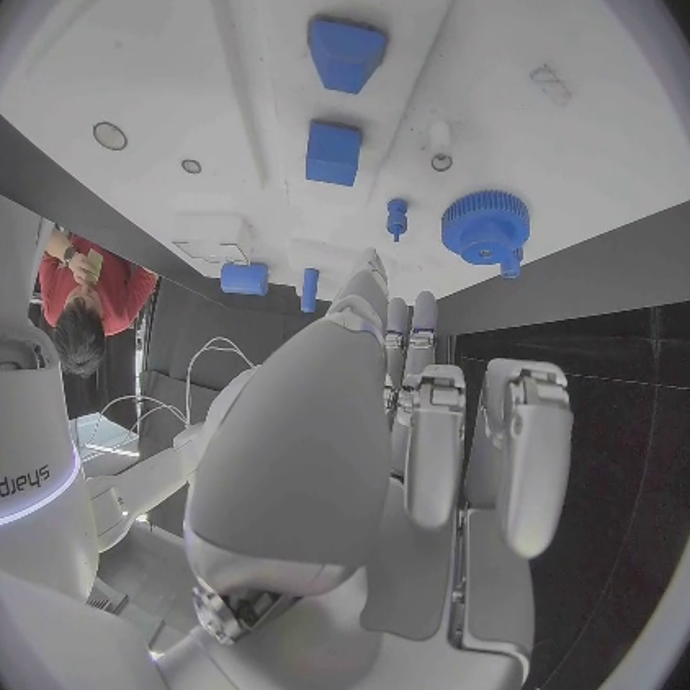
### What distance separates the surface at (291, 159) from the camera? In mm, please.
93 mm

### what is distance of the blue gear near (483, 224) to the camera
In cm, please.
11.5 cm

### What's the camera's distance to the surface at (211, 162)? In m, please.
0.091 m

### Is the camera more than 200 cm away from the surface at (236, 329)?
No

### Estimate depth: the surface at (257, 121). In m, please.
0.078 m

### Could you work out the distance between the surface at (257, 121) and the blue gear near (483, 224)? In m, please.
0.134 m

